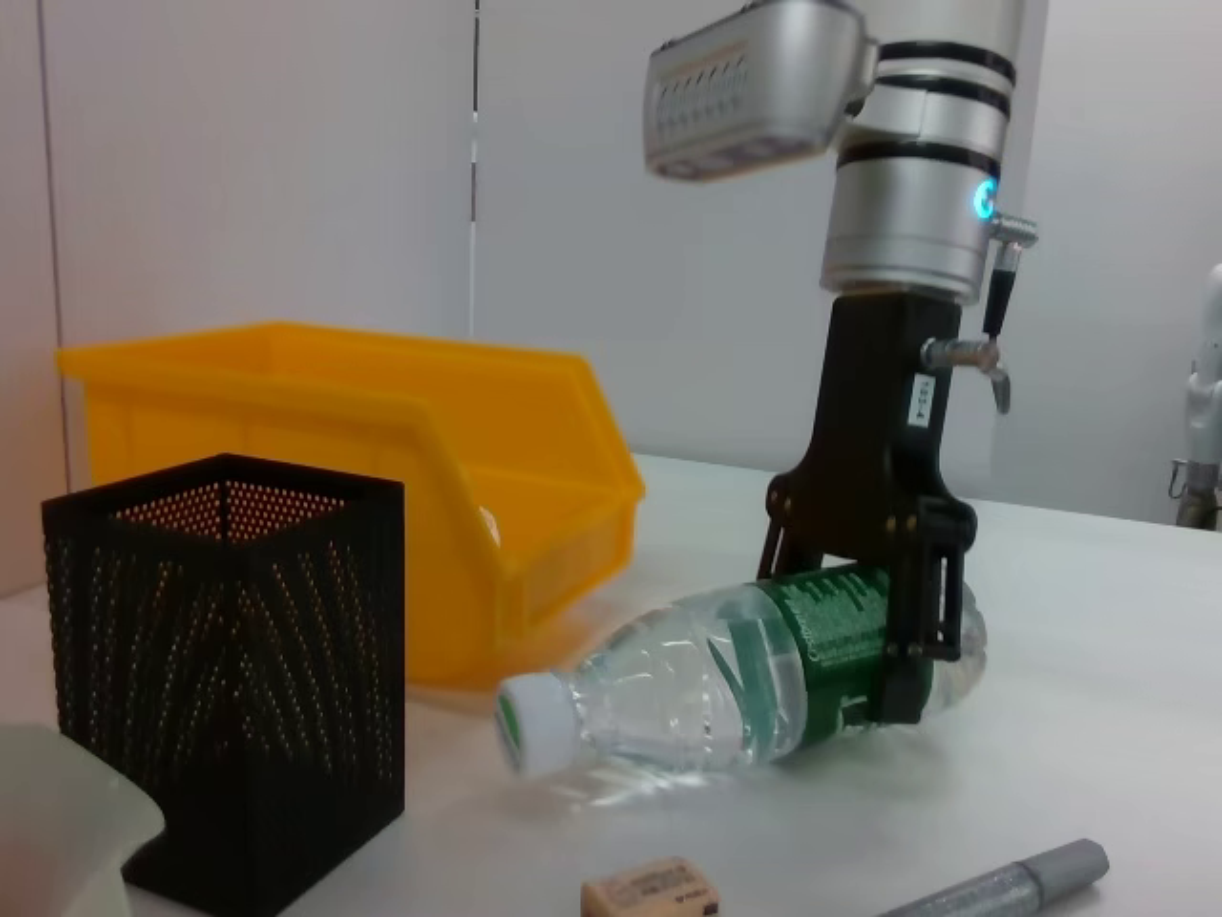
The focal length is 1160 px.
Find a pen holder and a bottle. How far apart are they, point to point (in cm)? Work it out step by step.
Pen holder: pixel (231, 669), depth: about 30.3 cm
Bottle: pixel (669, 698), depth: about 37.6 cm
Offset in the image plane: about 12.0 cm
Depth offset = 37.6 - 30.3 = 7.3 cm
Straight-line distance = sqrt(offset in the image plane^2 + depth offset^2) = sqrt(12.0^2 + 7.3^2) = 14.0 cm
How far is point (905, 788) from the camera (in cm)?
41.3
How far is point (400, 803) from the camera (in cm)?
37.7
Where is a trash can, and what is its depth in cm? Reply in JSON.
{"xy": [384, 440], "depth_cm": 43.9}
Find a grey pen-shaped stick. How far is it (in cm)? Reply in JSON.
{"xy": [1003, 889], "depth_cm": 33.2}
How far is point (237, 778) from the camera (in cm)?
30.9
